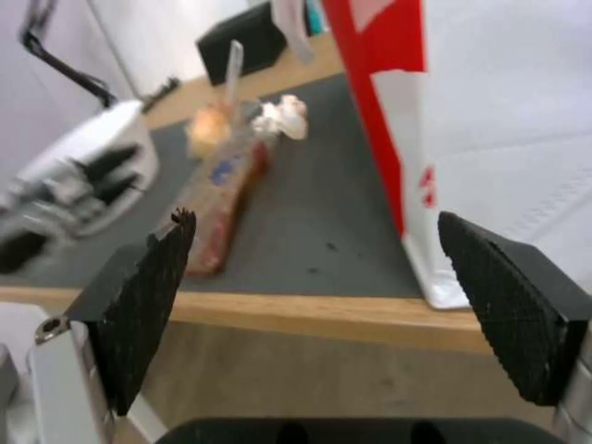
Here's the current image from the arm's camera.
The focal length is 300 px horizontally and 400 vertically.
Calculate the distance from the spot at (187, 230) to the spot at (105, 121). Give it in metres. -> ~0.606 m.
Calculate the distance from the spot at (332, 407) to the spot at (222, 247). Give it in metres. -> ~0.787 m.
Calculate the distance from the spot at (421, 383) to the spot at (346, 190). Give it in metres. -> ~0.760 m.
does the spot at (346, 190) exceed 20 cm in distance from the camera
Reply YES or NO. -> YES.
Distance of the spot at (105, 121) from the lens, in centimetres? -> ~59.7 cm.
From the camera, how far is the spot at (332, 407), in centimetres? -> ~97.1 cm.
